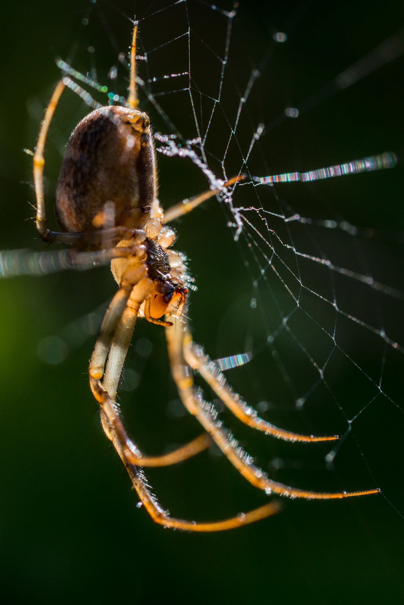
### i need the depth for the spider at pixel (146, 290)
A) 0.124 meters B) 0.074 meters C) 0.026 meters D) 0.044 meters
C

